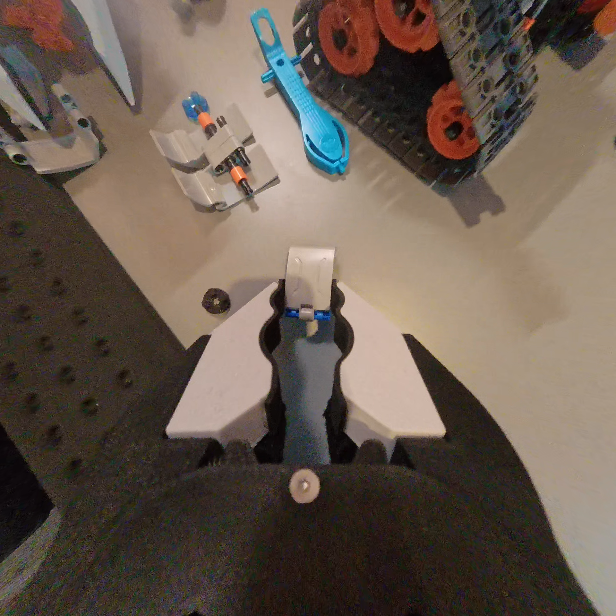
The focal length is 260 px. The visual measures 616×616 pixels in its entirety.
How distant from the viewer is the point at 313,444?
5.87 inches

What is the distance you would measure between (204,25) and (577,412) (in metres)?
0.330

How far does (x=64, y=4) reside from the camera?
176mm

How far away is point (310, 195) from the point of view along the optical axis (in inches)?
6.34

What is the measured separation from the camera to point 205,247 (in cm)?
16.2

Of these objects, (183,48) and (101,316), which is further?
(183,48)

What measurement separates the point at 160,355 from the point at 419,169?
0.185 metres

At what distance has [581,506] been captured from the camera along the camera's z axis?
14.0cm

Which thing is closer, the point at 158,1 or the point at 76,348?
the point at 76,348

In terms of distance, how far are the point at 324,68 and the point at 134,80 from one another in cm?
12.6

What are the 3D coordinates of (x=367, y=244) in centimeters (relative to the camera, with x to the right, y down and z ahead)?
(3.6, -3.8, 15.7)

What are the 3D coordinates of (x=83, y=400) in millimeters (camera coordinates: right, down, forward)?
(-119, 49, 137)

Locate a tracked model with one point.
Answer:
(433, 83)

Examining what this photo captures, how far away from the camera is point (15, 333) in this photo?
0.141 m

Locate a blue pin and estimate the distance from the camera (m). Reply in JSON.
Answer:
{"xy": [322, 316], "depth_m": 0.133}

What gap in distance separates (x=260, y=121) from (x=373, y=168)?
0.079 m

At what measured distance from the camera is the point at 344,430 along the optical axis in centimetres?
7.7

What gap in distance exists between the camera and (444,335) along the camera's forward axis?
15.1 centimetres

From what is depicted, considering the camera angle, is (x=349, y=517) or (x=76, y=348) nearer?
(x=349, y=517)
